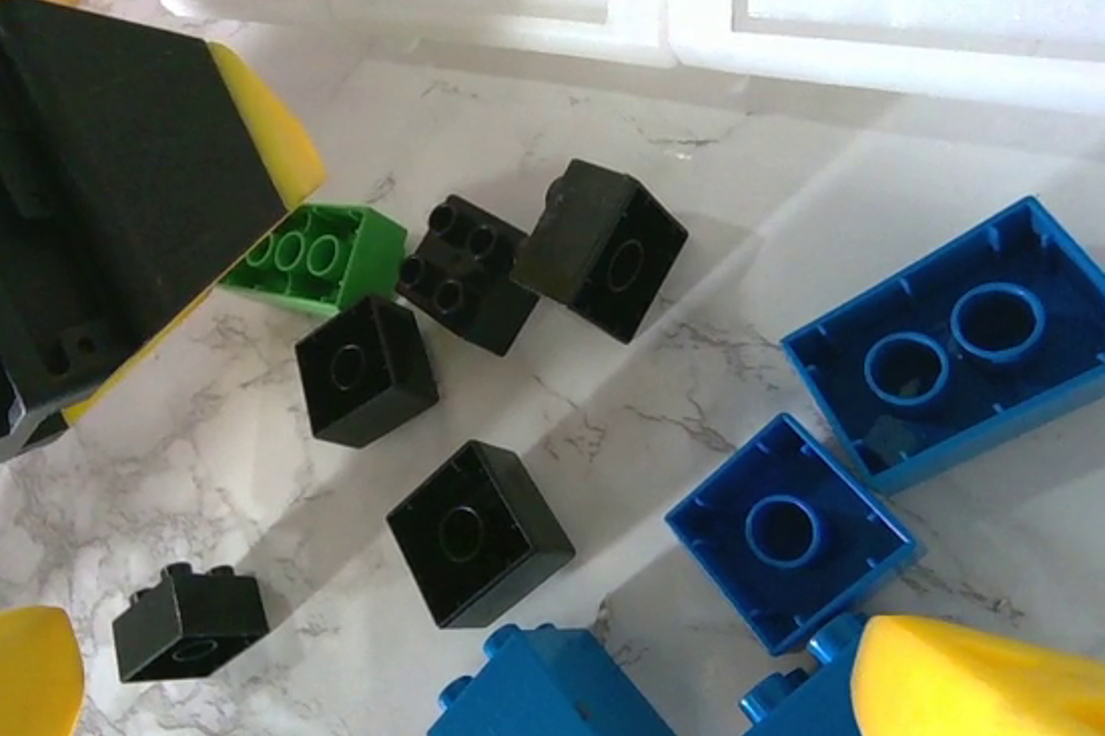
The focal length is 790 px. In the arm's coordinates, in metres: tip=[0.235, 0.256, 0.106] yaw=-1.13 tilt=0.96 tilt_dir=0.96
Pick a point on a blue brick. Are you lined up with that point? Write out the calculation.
Blue brick: pixel (795, 542)
Going straight down, the gripper lands at: (729, 654)
Gap right in the picture ≈ 0.019 m
Gap up in the picture ≈ 0.020 m
Picture right, in the arm's axes = (cos(yaw), sin(yaw)) = (cos(-1.13), sin(-1.13)) = (0.427, -0.904)
Picture up, in the arm's axes = (-sin(yaw), cos(yaw)) = (0.904, 0.427)
Move = gap right * picture right + gap up * picture up = 0.019 * (0.427, -0.904) + 0.020 * (0.904, 0.427) = (0.026, -0.009) m
Goal = tip + move = (0.235, 0.256) + (0.026, -0.009) = (0.261, 0.247) m
Length of the move = sqrt(0.026^2 + (-0.009)^2) = 0.028 m
Lined up (within 0.02 m)? 0.028 >= 0.02, so no
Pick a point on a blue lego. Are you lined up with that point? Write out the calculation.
Blue lego: pixel (977, 343)
Going straight down, the gripper lands at: (729, 654)
Gap right in the picture ≈ 0.055 m
Gap up in the picture ≈ 0.051 m
Picture right, in the arm's axes = (cos(yaw), sin(yaw)) = (cos(-1.13), sin(-1.13)) = (0.427, -0.904)
Picture up, in the arm's axes = (-sin(yaw), cos(yaw)) = (0.904, 0.427)
Move = gap right * picture right + gap up * picture up = 0.055 * (0.427, -0.904) + 0.051 * (0.904, 0.427) = (0.070, -0.028) m
Goal = tip + move = (0.235, 0.256) + (0.070, -0.028) = (0.305, 0.228) m
Length of the move = sqrt(0.070^2 + (-0.028)^2) = 0.075 m
Lined up (within 0.02 m)? 0.075 >= 0.02, so no
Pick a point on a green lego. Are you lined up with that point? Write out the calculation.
Green lego: pixel (327, 257)
Going straight down, the gripper lands at: (729, 654)
Gap right in the picture ≈ -0.106 m
Gap up in the picture ≈ 0.115 m
Picture right, in the arm's axes = (cos(yaw), sin(yaw)) = (cos(-1.13), sin(-1.13)) = (0.427, -0.904)
Picture up, in the arm's axes = (-sin(yaw), cos(yaw)) = (0.904, 0.427)
Move = gap right * picture right + gap up * picture up = -0.106 * (0.427, -0.904) + 0.115 * (0.904, 0.427) = (0.059, 0.145) m
Goal = tip + move = (0.235, 0.256) + (0.059, 0.145) = (0.294, 0.401) m
Length of the move = sqrt(0.059^2 + 0.145^2) = 0.157 m
Lined up (within 0.02 m)? 0.157 >= 0.02, so no
